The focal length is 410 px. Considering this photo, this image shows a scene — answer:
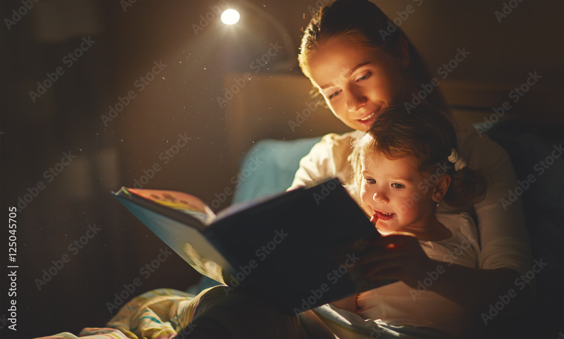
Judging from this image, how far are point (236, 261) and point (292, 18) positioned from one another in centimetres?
74

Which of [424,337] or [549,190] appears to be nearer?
[424,337]

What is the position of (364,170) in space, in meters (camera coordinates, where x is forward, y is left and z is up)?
(0.97, -0.20, 0.00)

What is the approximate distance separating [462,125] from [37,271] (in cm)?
124

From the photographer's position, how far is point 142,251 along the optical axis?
1177mm

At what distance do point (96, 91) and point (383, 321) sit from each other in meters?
0.98

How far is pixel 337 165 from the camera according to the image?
3.74 ft

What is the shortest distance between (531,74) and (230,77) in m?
0.82

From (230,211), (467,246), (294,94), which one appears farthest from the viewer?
(294,94)

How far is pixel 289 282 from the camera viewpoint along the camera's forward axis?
716 mm

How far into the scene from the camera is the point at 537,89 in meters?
1.10

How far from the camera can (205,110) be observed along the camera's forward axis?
45.9 inches

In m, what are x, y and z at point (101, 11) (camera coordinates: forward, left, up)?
(1.17, 0.52, 0.45)

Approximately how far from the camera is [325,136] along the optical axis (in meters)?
1.17

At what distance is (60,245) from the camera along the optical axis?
1161mm

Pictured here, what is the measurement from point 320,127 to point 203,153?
13.6 inches

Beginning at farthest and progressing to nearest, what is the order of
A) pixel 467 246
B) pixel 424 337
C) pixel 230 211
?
1. pixel 467 246
2. pixel 424 337
3. pixel 230 211

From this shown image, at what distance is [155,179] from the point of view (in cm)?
119

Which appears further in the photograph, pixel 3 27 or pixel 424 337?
pixel 3 27

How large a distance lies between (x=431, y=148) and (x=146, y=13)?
870mm

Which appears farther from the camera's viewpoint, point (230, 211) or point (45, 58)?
point (45, 58)

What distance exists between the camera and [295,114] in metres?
1.17

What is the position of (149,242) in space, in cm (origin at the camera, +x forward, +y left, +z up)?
(117, 38, -21)
